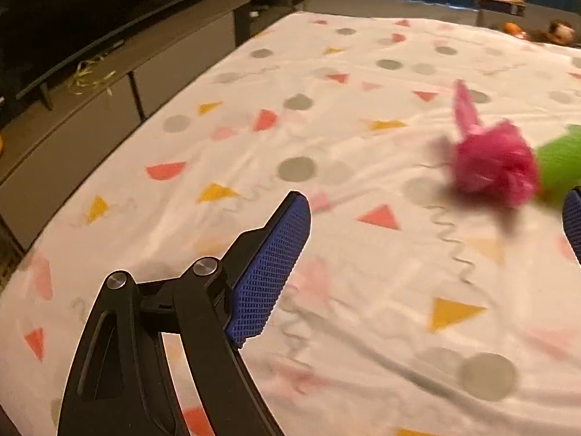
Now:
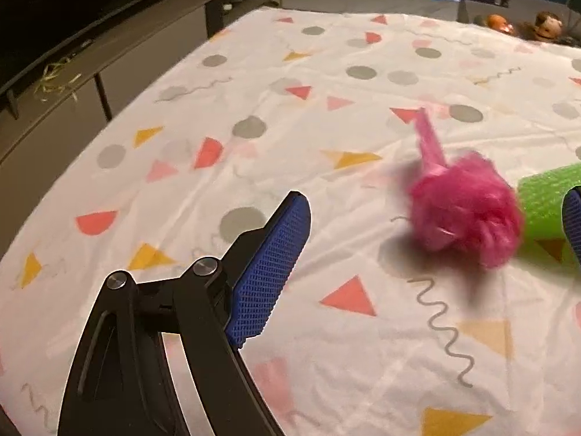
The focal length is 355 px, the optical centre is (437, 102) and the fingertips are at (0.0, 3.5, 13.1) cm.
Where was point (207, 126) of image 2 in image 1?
[261, 101]
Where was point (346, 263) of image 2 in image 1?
[377, 194]
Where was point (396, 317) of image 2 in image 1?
[415, 232]
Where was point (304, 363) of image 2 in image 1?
[341, 261]
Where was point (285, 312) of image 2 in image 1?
[329, 226]
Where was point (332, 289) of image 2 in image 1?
[366, 211]
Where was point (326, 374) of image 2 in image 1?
[358, 269]
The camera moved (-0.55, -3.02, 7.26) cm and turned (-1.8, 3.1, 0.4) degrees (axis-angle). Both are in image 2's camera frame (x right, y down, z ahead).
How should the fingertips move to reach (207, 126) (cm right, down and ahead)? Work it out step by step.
Match in image 1: (261, 101)
Lens distortion: too large to triangulate
Depth ≈ 25.6 cm
Right of the camera ≈ -19.6 cm
Down from the camera ≈ 2.1 cm
From the fingertips = (right, down, depth) − fingertips = (-19.6, 2.1, 25.6) − (0.0, 3.5, 13.1) = (-19.6, -1.4, 12.5) cm
Between the fingers? no
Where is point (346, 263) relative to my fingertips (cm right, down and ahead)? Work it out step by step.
Match in image 1: (377, 194)
Lens distortion: too large to triangulate
Depth ≈ 18.1 cm
Right of the camera ≈ -5.1 cm
Down from the camera ≈ 9.1 cm
From the fingertips = (right, down, depth) − fingertips = (-5.1, 9.1, 18.1) − (0.0, 3.5, 13.1) = (-5.1, 5.6, 5.0) cm
Between the fingers? no
